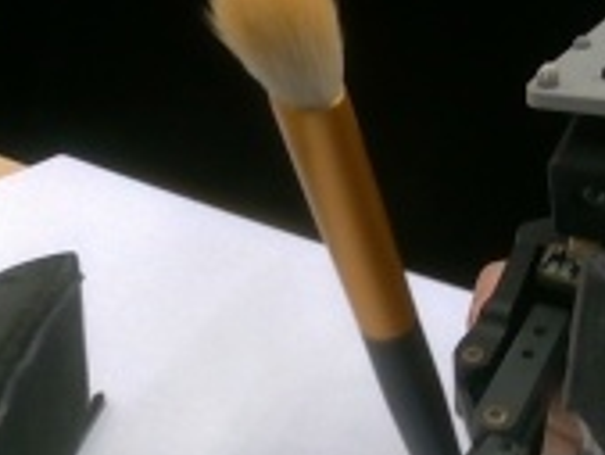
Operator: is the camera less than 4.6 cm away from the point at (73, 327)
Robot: no
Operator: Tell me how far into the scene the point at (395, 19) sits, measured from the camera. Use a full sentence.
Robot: As far as I can tell, the point at (395, 19) is 96 cm from the camera.
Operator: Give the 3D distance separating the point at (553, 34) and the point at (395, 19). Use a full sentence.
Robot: The point at (553, 34) and the point at (395, 19) are 18 cm apart.
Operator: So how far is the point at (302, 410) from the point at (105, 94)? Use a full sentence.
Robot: The estimated distance from the point at (105, 94) to the point at (302, 410) is 95 cm.
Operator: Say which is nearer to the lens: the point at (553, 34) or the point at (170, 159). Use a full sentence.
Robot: Out of the point at (553, 34) and the point at (170, 159), closest to the camera is the point at (553, 34).
